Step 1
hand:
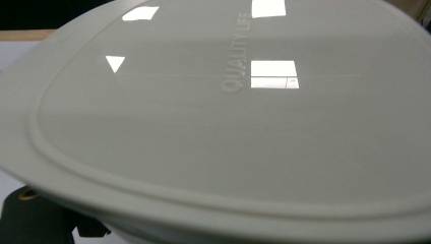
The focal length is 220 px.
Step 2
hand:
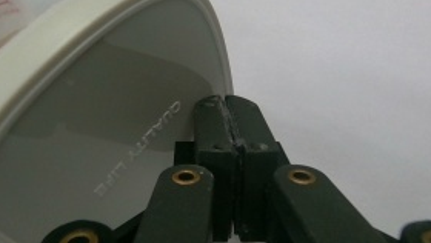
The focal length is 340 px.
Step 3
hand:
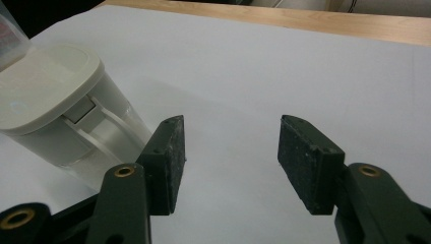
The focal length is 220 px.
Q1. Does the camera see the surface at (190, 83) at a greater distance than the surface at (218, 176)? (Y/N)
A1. Y

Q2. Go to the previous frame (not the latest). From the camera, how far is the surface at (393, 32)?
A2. I'd say 0.273 m.

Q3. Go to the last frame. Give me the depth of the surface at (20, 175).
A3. About 0.249 m from the camera.

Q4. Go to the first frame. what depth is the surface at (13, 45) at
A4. I'd say 0.332 m.

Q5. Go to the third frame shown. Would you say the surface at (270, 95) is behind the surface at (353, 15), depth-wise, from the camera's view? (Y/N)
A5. N

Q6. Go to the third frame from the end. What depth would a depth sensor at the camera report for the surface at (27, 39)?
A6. I'd estimate 0.350 m.

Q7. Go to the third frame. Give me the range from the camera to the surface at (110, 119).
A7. Its depth is about 0.139 m.

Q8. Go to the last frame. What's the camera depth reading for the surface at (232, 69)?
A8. It's 0.289 m away.

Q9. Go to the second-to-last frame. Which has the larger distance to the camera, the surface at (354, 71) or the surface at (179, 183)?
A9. The surface at (354, 71) is farther.

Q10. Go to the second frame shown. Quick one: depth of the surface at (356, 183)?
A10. Roughly 0.211 m from the viewpoint.

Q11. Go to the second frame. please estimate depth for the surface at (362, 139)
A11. I'd estimate 0.227 m.

